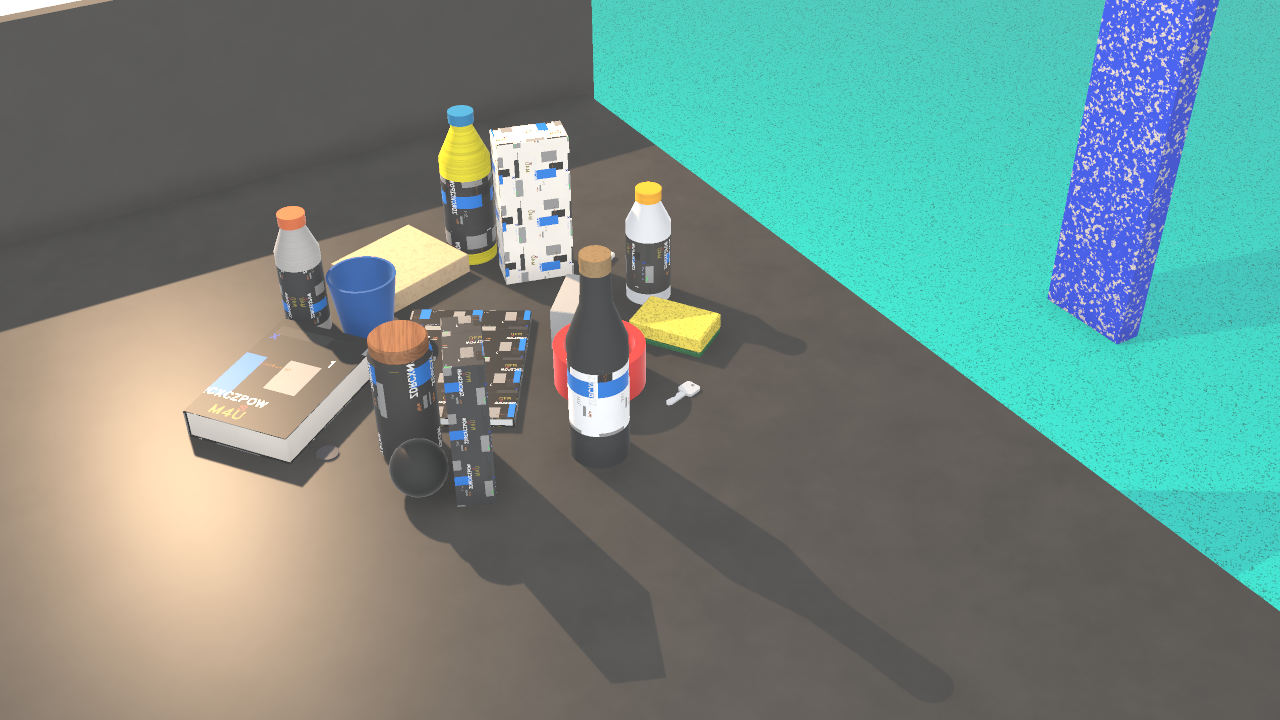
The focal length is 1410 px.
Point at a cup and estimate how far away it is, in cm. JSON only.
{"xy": [358, 302], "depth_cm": 152.9}
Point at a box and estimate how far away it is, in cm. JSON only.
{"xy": [468, 409], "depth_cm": 129.1}
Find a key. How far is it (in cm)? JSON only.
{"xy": [684, 391], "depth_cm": 150.0}
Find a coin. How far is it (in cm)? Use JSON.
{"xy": [327, 453], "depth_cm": 142.1}
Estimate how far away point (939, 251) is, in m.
3.226
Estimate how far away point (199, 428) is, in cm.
143.9
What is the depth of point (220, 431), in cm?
142.8
